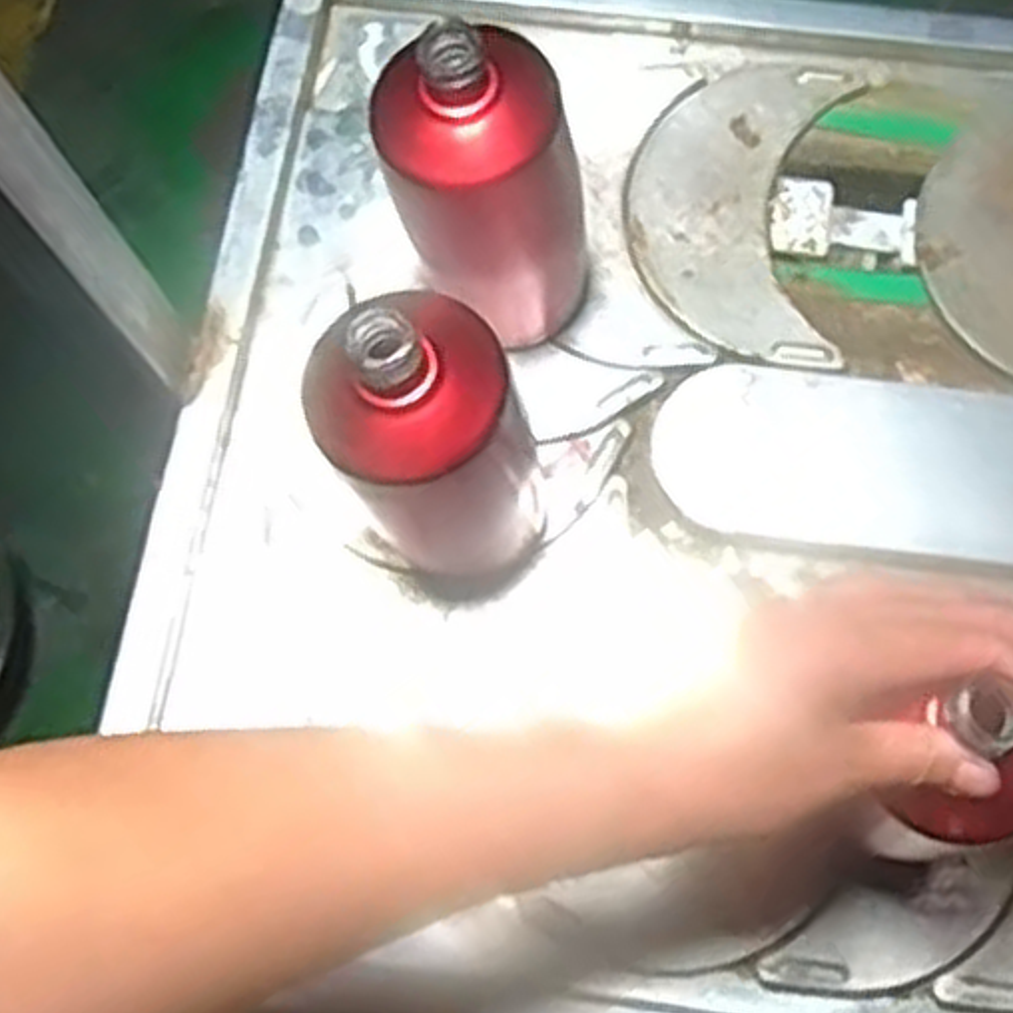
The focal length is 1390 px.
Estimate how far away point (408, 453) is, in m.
0.555
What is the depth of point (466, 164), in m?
0.606
